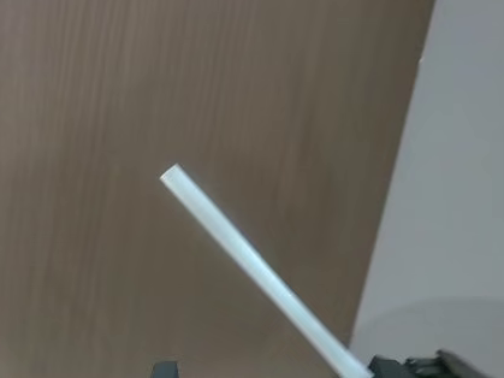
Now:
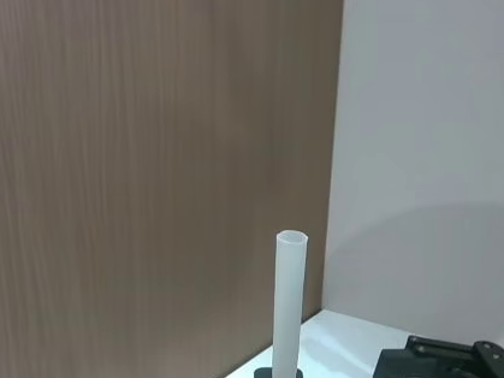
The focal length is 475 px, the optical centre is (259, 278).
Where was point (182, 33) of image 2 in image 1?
[269, 98]
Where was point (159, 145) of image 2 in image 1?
[229, 187]
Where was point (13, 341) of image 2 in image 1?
[67, 328]
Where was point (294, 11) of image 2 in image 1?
[365, 100]
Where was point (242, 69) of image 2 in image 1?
[312, 139]
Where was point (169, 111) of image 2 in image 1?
[244, 160]
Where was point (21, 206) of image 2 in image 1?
[106, 210]
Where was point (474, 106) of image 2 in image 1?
out of view
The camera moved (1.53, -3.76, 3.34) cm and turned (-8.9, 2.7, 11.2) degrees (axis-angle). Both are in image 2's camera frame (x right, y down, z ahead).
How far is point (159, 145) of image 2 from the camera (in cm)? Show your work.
Same point in image 1: (229, 187)
Lens distortion: small
With the camera's turn undone = (229, 187) rotated by (8.9, -2.7, -11.2) degrees = (179, 118)
Disparity in y = 118 - 145 = -27 px
Pixels from centre = 118 - 278 = -160 px
Depth = (focal length * move down - pixels from centre * move ahead) / disparity = (475 * (-3.76) - (-160) * 3.34) / (-27) = (-1786 - (-534.4)) / (-27) = -1251.6 / (-27) = 46.4 cm
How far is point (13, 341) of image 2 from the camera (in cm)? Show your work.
Same point in image 1: (67, 328)
Lens distortion: small
With the camera's turn undone = (67, 328) rotated by (8.9, -2.7, -11.2) degrees = (49, 294)
Disparity in y = 294 - 341 = -47 px
Pixels from centre = 294 - 278 = 16 px
Depth = (focal length * move down - pixels from centre * move ahead) / disparity = (475 * (-3.76) - 16 * 3.34) / (-47) = (-1786 - 53.44) / (-47) = -1839.44 / (-47) = 39.1 cm
